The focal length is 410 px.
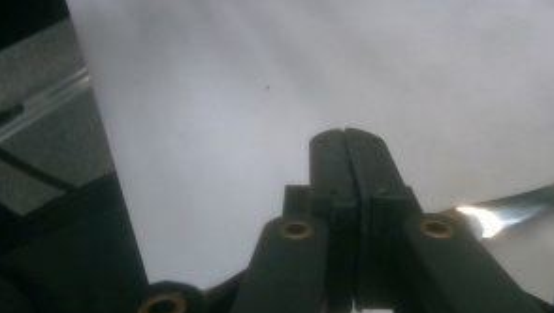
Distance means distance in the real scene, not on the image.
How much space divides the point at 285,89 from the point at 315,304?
147mm

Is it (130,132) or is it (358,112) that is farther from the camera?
(130,132)

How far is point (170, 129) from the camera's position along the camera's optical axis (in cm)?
20.2

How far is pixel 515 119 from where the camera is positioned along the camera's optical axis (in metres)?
0.153

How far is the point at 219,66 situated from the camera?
21.1cm

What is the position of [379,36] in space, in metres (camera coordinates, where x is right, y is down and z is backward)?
(0.049, -0.057, -0.190)

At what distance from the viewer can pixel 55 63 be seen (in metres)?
1.311

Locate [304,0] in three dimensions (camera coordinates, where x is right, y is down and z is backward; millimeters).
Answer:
(15, -84, -216)

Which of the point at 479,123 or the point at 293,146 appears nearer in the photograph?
the point at 479,123

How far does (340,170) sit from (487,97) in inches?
4.27

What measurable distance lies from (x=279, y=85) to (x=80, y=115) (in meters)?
1.133

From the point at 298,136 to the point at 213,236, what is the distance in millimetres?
54

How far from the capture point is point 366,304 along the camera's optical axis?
3.09 inches

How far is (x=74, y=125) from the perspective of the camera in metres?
1.169

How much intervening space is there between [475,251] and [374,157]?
0.031 m

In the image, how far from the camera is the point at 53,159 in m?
1.132

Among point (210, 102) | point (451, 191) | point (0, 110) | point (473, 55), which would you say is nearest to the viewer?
point (451, 191)

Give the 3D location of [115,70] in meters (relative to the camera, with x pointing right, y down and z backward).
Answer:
(-0.089, -0.048, -0.233)

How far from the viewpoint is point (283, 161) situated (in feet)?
0.574

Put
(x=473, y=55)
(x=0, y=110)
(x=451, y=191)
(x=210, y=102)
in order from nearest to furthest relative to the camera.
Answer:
(x=451, y=191) → (x=473, y=55) → (x=210, y=102) → (x=0, y=110)

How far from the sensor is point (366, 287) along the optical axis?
7.8 centimetres

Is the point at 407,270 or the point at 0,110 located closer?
the point at 407,270

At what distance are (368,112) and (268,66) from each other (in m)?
0.058
